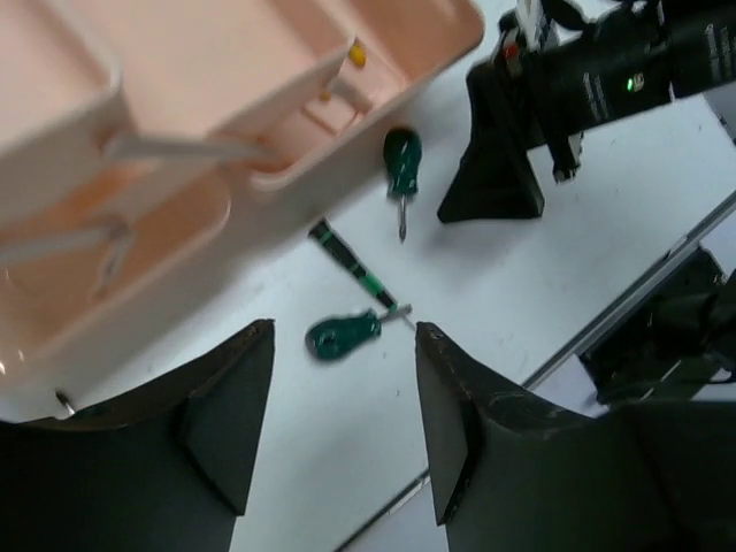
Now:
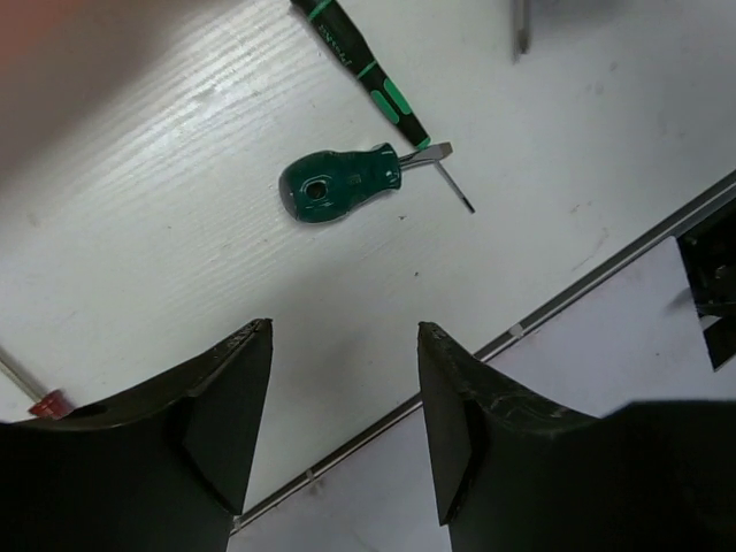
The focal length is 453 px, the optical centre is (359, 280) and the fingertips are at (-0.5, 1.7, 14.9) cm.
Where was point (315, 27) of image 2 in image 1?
[324, 246]
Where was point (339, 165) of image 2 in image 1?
[342, 322]
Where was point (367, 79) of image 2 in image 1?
[356, 272]
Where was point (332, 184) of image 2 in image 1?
[338, 335]
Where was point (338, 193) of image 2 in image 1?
[342, 340]
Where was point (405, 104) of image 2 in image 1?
[380, 284]
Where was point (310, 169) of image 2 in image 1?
[324, 326]
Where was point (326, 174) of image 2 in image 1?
[334, 329]
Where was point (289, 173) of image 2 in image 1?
[310, 330]
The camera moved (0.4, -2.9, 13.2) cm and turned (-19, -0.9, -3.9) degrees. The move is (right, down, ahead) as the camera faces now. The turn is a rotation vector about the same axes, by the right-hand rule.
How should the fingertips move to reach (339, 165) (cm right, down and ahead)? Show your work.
Match in image 1: (342, 322)
Lens distortion: small, but the shift is too small to rely on once the turn is undone
Estimated depth ≈ 21.6 cm
Right of the camera = (x − centre x) × depth ÷ focal length = (339 − 359) × 21.6 ÷ 453 = -1.0 cm
Down from the camera = (y − centre y) × depth ÷ focal length = (165 − 280) × 21.6 ÷ 453 = -5.5 cm
Offset = (right, down, depth) − fingertips = (-1.0, -5.5, 21.6) − (-0.5, 1.7, 14.9) = (-0.5, -7.2, 6.7) cm
If I closed now, would that point be between the fingertips? no
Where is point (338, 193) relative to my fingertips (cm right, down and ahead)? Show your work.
Match in image 1: (342, 340)
Lens distortion: small, but the shift is too small to rely on once the turn is undone
Estimated depth ≈ 21.7 cm
Right of the camera = (x − centre x) × depth ÷ focal length = (338 − 359) × 21.7 ÷ 453 = -1.0 cm
Down from the camera = (y − centre y) × depth ÷ focal length = (193 − 280) × 21.7 ÷ 453 = -4.2 cm
Offset = (right, down, depth) − fingertips = (-1.0, -4.2, 21.7) − (-0.5, 1.7, 14.9) = (-0.5, -5.9, 6.8) cm
If I closed now, would that point be between the fingertips? no
